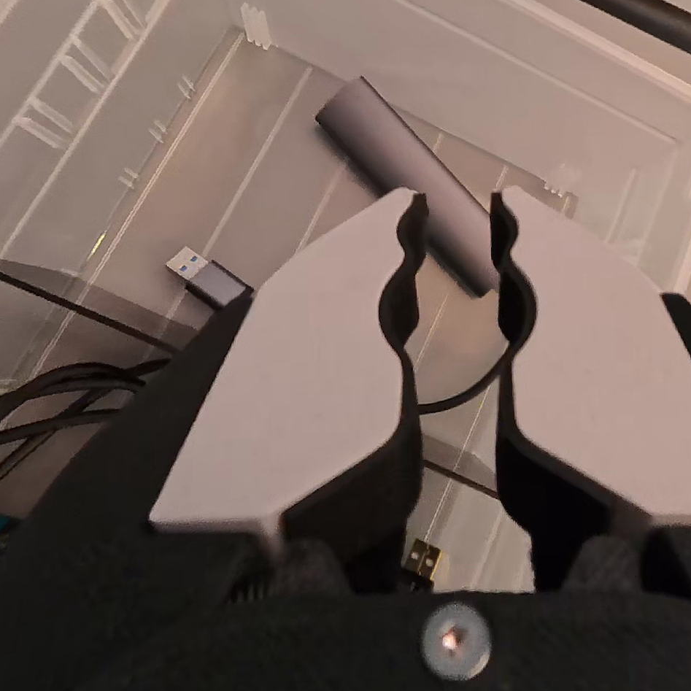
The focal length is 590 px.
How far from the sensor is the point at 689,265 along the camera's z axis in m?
0.164

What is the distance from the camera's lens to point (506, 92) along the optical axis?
0.210 meters

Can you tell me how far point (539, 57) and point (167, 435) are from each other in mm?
171

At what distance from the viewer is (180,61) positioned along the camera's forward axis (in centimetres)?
24.6

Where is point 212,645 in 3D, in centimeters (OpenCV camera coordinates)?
(-1.0, 2.4, 5.9)

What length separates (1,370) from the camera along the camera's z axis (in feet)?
0.852

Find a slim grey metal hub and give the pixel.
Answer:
[409,183]

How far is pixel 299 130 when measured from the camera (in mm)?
267

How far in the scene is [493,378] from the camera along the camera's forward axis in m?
0.253

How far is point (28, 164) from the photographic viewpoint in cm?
20.7

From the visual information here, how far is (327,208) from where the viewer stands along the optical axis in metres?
0.268

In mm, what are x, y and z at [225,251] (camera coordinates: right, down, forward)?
(-49, -45, 269)
